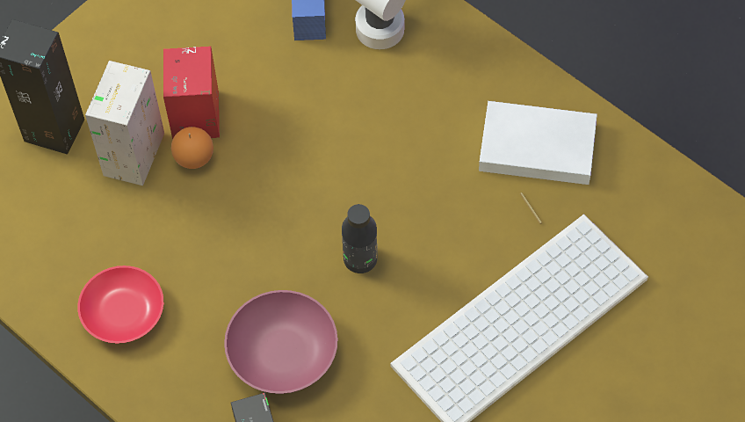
Q1. Estimate the camera's range to the keyboard located at x=518, y=323. No need to be exact.
A1. 8ft

Q2. Kindly provide the distance between the keyboard located at x=518, y=323 and the box located at x=191, y=90. No need to be exact.
A2. 2ft

Q3. How distant is pixel x=404, y=360 from pixel x=401, y=169? No need to be exact.
A3. 1ft

Q4. Determine whether pixel x=126, y=355 or pixel x=38, y=22 is closer to the camera.
A4. pixel x=126, y=355

